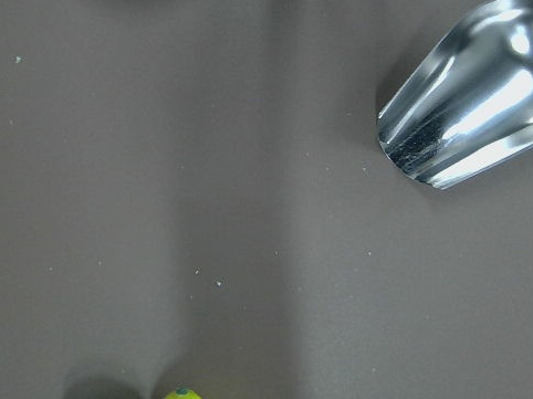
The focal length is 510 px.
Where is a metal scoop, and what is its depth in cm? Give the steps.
Pixel: (510, 77)
Endpoints: (465, 15), (531, 146)
Span in pixels = √((531 - 465)² + (146 - 15)²) = 147 px
Actual span ≈ 9.9 cm
Depth = focal length · actual span / span in pixels = 510 · 9.9 / 147 = 34.3 cm
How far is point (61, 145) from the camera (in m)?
0.420
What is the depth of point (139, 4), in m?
0.412
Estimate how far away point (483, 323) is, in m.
0.371
